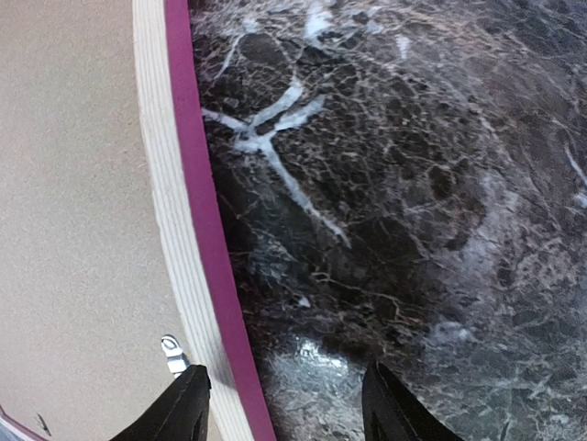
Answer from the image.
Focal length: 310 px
1. From where the camera sits, does point [282, 312] lie nearer than point [77, 358]? Reply YES or NO.
YES
2. What's the depth to point [68, 363]?
about 14.6 centimeters
3. From the camera's point of view, how much farther is point [87, 120] than point [353, 85]?
about 2.3 centimeters
4. How far off is point [322, 308] from whoever took this picture?
about 10.8 centimeters
5. How far is point [247, 203] from me, looking through this camera?
about 11.0 centimeters
6. What is the true 3D distance from point [87, 120] to point [247, 203]?
about 8.6 centimeters
